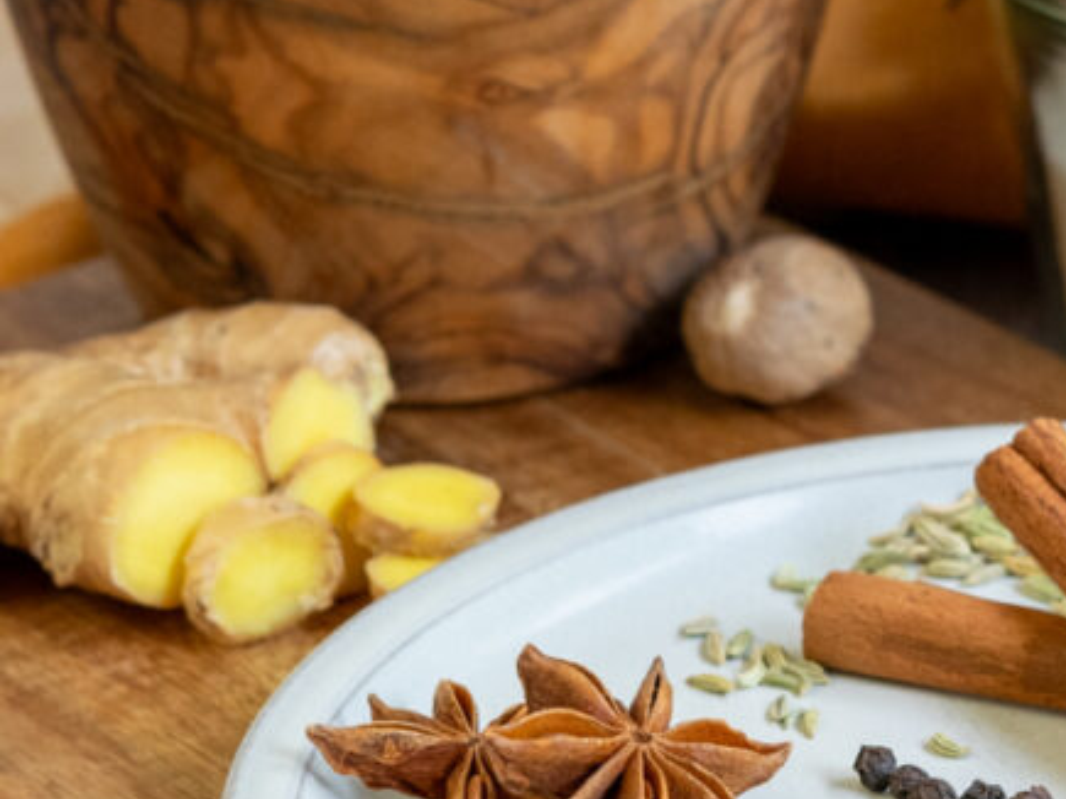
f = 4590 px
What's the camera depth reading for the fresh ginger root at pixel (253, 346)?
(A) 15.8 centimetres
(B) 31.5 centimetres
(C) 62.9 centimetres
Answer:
(C) 62.9 centimetres
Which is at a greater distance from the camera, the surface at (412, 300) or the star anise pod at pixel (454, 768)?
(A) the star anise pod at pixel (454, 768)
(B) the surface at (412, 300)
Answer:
(B) the surface at (412, 300)
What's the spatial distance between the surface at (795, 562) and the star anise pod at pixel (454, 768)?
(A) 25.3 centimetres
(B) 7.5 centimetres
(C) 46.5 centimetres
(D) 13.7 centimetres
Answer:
(B) 7.5 centimetres
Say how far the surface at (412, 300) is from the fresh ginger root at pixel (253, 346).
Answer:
2.9 centimetres
